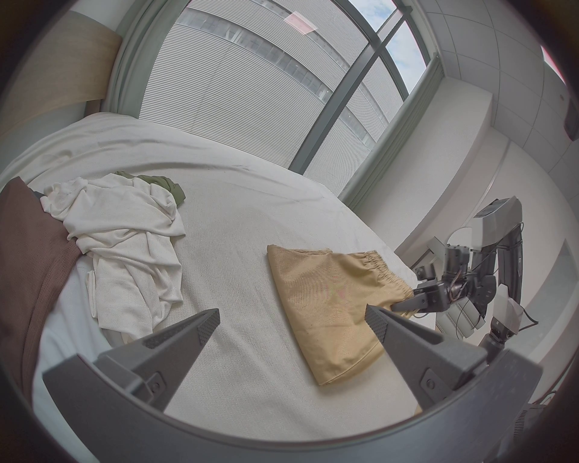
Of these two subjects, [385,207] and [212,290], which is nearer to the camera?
[212,290]

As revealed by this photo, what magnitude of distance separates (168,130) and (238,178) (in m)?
0.583

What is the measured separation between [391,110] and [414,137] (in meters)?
0.519

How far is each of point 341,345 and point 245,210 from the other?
0.366 meters

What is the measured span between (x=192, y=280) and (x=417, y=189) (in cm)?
218.7

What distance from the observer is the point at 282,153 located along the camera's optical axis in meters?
1.327

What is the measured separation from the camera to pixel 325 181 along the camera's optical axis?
5.321 feet

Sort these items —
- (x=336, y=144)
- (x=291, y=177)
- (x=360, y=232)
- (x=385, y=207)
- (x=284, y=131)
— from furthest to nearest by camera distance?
(x=385, y=207) → (x=336, y=144) → (x=284, y=131) → (x=291, y=177) → (x=360, y=232)

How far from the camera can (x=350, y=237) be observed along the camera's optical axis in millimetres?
689

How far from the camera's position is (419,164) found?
1.456 metres

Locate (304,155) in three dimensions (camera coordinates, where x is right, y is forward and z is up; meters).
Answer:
(0.147, 1.357, 0.714)

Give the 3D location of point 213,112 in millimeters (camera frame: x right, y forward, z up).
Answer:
(-516, 848, 821)

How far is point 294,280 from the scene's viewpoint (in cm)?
27.1

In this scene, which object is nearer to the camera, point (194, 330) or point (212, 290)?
point (194, 330)

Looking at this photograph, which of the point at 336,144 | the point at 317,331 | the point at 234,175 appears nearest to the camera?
the point at 317,331

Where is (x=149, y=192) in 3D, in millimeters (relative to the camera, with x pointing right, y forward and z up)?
(-248, 216, 71)

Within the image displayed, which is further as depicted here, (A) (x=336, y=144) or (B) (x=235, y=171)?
(A) (x=336, y=144)

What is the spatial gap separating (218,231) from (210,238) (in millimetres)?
28

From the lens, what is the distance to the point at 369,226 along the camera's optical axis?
6.255ft

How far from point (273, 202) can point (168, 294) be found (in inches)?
17.42

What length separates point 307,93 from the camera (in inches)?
40.70

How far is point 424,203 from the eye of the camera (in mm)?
1443

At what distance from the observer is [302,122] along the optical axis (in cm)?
120.8
